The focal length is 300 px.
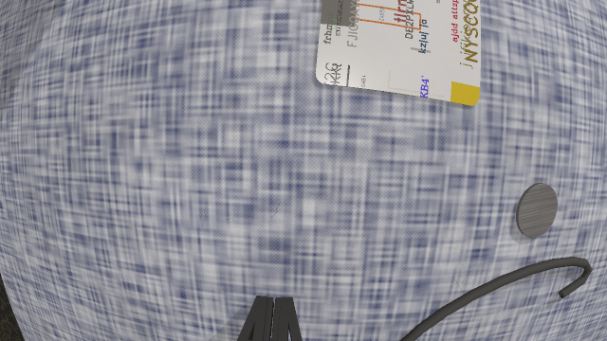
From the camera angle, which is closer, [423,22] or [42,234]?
[423,22]

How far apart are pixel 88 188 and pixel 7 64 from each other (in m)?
0.090

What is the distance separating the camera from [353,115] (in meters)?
0.090

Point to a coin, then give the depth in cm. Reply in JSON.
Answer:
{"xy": [536, 210], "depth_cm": 8.8}

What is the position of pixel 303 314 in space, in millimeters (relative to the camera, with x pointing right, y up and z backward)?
(0, -51, -100)

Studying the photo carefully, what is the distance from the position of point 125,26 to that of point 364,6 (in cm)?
8.5

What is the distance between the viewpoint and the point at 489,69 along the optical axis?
85mm

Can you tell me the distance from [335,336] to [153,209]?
0.266ft

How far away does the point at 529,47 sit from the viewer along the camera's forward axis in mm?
82

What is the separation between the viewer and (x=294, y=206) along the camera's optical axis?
0.311ft

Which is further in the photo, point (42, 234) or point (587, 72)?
point (42, 234)

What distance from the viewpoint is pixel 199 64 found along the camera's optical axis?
9.0 cm

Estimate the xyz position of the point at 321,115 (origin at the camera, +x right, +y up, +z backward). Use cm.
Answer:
(0.6, 1.7, -9.1)

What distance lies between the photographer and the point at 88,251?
0.103m

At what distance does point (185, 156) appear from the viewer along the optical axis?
9.5 centimetres

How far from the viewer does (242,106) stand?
92mm

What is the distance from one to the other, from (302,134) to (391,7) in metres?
0.050
